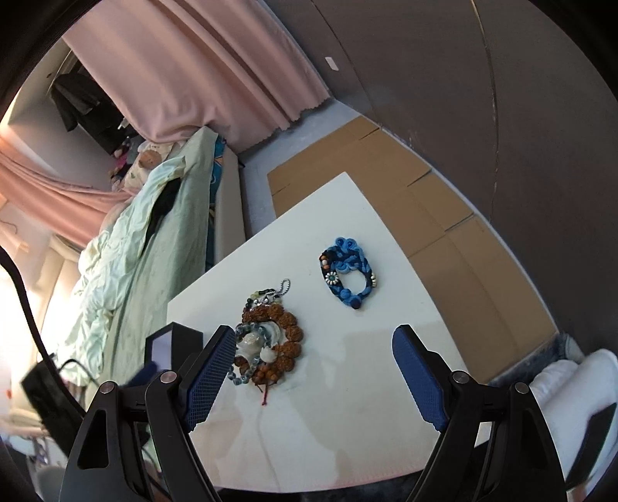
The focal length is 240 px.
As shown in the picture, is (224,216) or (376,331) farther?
(224,216)

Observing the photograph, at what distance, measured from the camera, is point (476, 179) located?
1.725ft

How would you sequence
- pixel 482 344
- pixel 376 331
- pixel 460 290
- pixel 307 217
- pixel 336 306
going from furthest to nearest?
pixel 460 290 > pixel 482 344 > pixel 307 217 > pixel 336 306 > pixel 376 331

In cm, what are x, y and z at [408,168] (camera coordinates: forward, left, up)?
(83.2, -37.8, 38.5)

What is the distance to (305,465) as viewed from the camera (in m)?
0.177

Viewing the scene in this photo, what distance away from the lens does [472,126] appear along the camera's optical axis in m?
0.394

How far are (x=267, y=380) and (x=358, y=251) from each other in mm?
169

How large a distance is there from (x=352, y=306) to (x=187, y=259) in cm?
53.0

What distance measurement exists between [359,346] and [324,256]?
0.321 feet

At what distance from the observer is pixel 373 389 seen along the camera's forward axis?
0.186 m

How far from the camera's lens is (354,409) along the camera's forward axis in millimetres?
187

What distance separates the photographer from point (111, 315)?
0.688 meters

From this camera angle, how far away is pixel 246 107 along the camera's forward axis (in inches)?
49.94

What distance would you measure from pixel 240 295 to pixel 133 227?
28.88 inches

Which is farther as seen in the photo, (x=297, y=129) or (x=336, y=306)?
(x=297, y=129)

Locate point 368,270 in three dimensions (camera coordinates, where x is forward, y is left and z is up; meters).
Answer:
(0.227, -0.054, -0.004)

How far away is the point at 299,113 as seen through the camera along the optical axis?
4.672 feet

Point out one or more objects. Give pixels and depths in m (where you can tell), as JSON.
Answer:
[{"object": "grey-blue bead bracelet", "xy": [251, 332]}, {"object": "brown bead bracelet", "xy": [288, 340]}, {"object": "white table", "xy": [328, 406], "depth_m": 0.200}, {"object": "blue woven bracelet", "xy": [348, 276]}]
